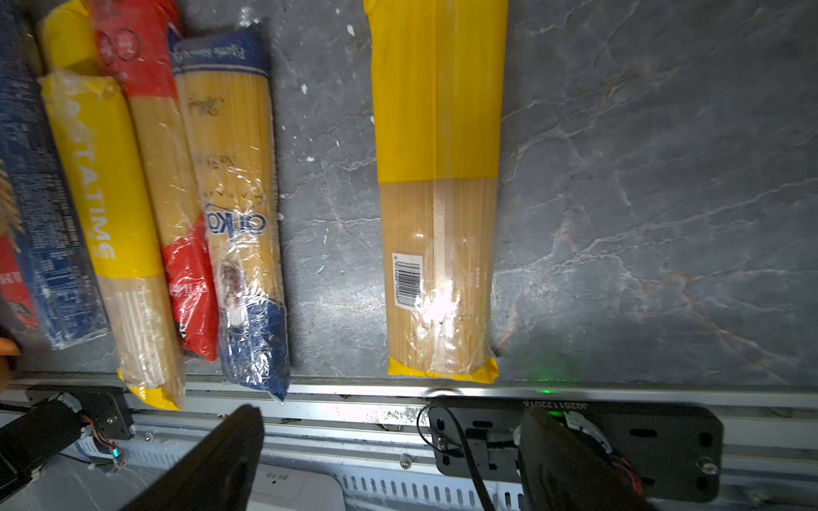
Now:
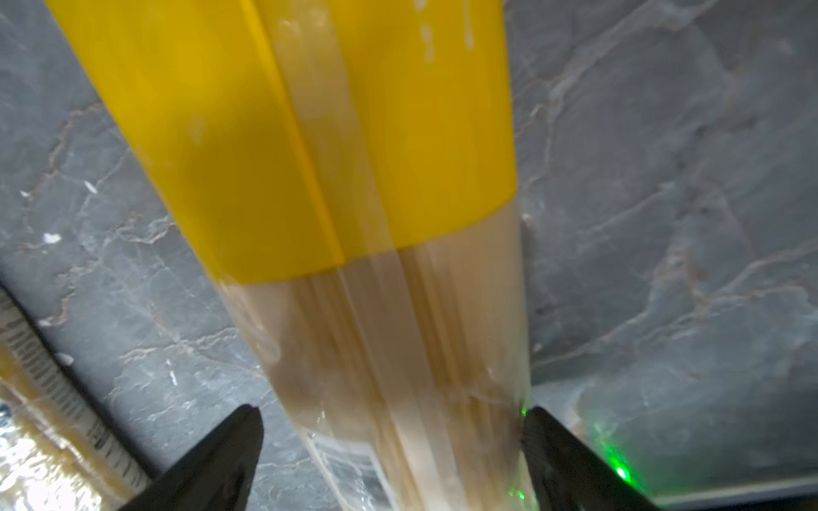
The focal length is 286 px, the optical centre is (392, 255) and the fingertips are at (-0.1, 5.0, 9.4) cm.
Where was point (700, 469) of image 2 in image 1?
[578, 365]
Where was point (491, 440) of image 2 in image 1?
[469, 269]
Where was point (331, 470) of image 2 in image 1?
[397, 278]
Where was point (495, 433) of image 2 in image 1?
[471, 266]
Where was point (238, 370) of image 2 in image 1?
[358, 242]
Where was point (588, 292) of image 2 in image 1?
[526, 237]
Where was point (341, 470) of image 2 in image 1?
[403, 276]
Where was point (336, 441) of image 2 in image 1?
[407, 256]
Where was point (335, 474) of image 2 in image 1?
[399, 280]
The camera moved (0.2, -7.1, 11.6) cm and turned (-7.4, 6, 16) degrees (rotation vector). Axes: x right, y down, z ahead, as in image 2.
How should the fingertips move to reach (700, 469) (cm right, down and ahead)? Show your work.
Same point in image 1: (578, 365)
Lens distortion: small
Without the rotation = (578, 365) rotated by (7.4, -6, -16) degrees = (550, 274)
Parallax in y = 274 - 469 = -195 px
Pixels from centre = 274 - 255 = 19 px
Depth = (focal length * move down - pixels from centre * move ahead) / parallax = (286 * (-7.1) - 19 * 11.6) / (-195) = (-2030.6 - 220.4) / (-195) = -2251 / (-195) = 11.5 cm
Right of the camera ~ 12.4 cm
Down from the camera ~ 8.0 cm
Offset = (right, down, depth) - fingertips = (12.4, 8.0, 11.5) - (-0.1, 5.0, 9.4) = (12.5, 3.0, 2.1) cm
Between the fingers? no
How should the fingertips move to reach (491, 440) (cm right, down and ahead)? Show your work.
Same point in image 1: (469, 269)
Lens distortion: small
Without the rotation = (469, 269) rotated by (7.4, -6, -16) degrees = (434, 215)
Parallax in y = 215 - 440 = -225 px
Pixels from centre = 215 - 255 = -40 px
Depth = (focal length * move down - pixels from centre * move ahead) / parallax = (286 * (-7.1) - (-40) * 11.6) / (-225) = (-2030.6 - (-464)) / (-225) = -1566.6 / (-225) = 7.0 cm
Right of the camera ~ 2.4 cm
Down from the camera ~ 4.2 cm
Offset = (right, down, depth) - fingertips = (2.4, 4.2, 7.0) - (-0.1, 5.0, 9.4) = (2.5, -0.8, -2.4) cm
Between the fingers? no
